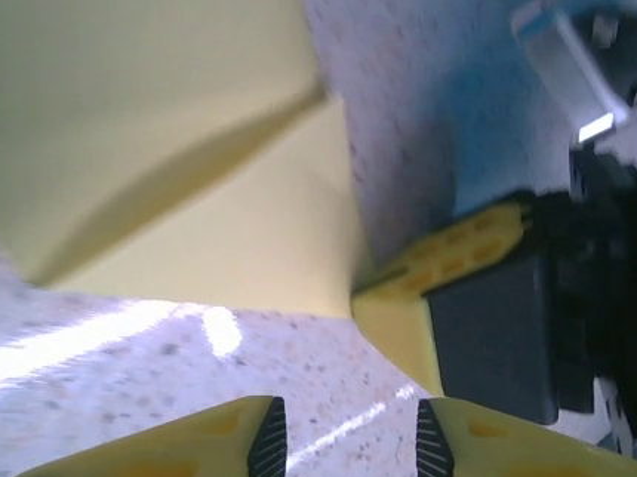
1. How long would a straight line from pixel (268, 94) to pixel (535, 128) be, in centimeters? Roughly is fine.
Approximately 13cm
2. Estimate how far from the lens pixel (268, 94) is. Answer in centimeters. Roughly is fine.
Approximately 16cm
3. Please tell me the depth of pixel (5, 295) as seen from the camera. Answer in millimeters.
Approximately 133mm
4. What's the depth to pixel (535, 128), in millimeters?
Approximately 240mm
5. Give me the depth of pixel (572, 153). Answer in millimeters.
Approximately 202mm
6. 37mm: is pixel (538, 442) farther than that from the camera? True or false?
True
